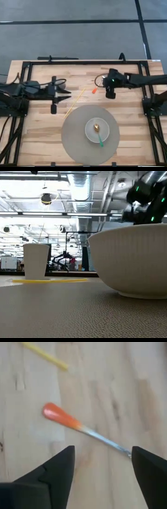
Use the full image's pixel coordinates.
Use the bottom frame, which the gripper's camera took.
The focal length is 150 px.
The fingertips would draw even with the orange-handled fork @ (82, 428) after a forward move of 9 cm.
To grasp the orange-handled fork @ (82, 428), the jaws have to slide left.
